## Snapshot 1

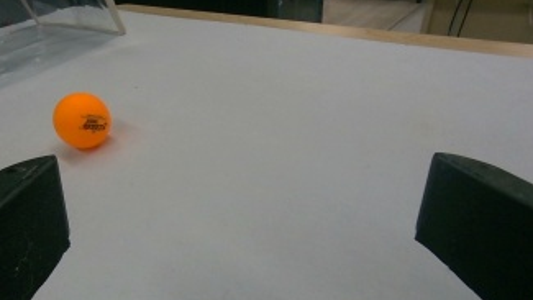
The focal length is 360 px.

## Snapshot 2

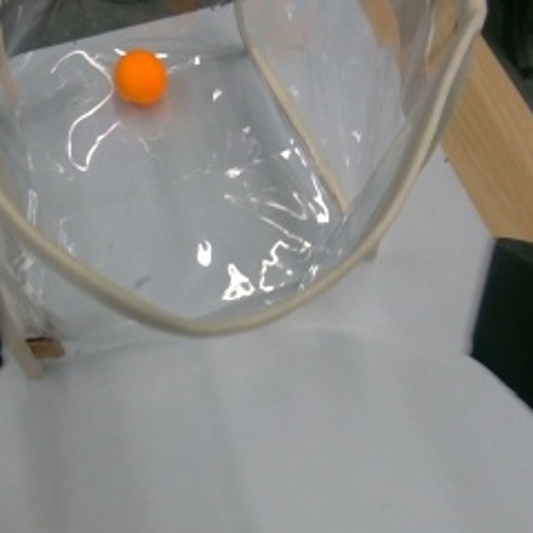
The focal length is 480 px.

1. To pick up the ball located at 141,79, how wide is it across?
The ball located at 141,79 is roughly 4.2 cm across.
